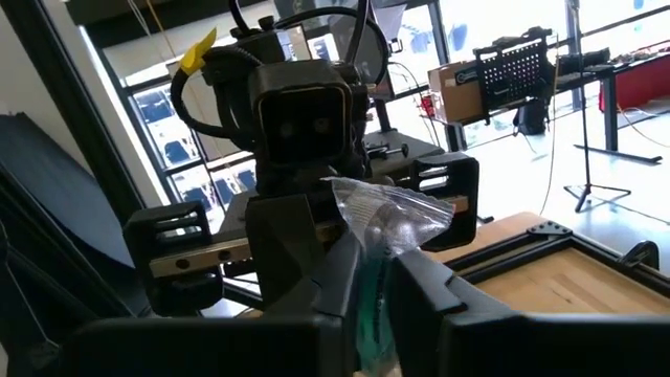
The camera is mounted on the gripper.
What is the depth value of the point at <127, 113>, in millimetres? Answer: 3331
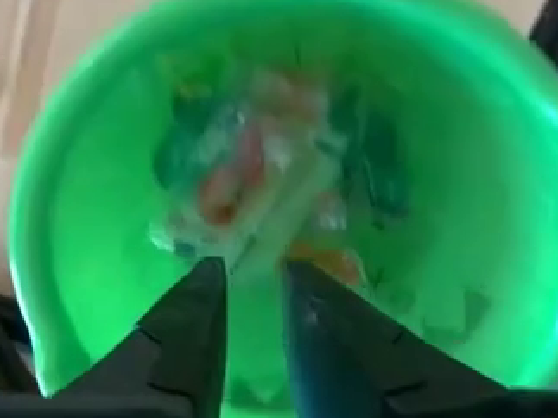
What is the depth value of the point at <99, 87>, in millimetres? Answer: 150
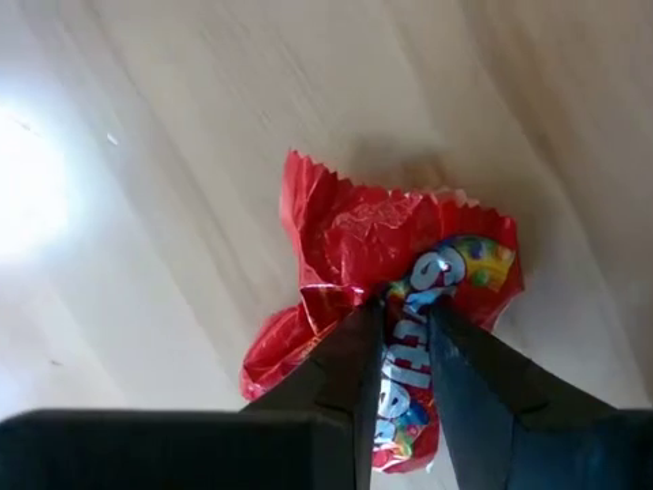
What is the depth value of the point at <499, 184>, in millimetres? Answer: 91
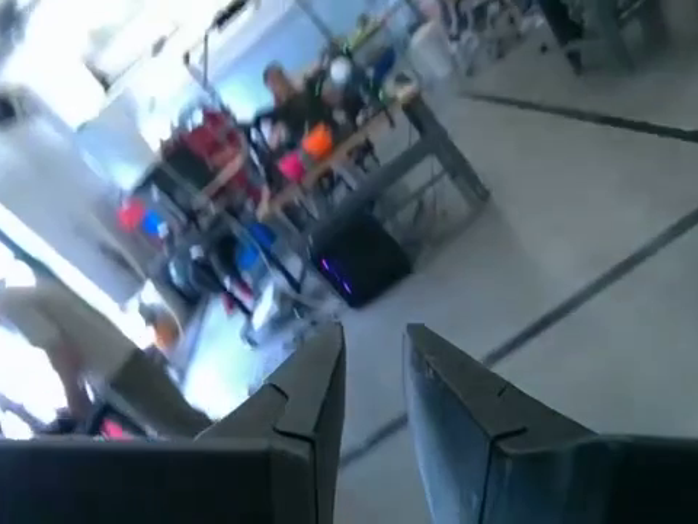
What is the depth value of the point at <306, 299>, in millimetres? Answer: 3651
